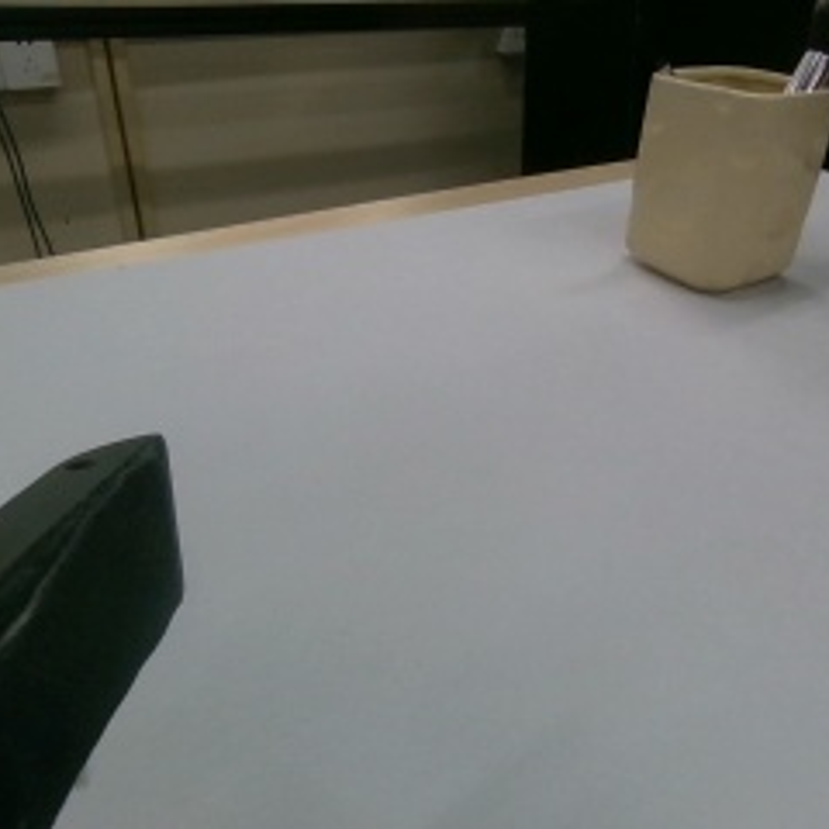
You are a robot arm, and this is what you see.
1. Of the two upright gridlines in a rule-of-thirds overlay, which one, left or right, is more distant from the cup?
left
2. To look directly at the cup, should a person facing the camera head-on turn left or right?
left
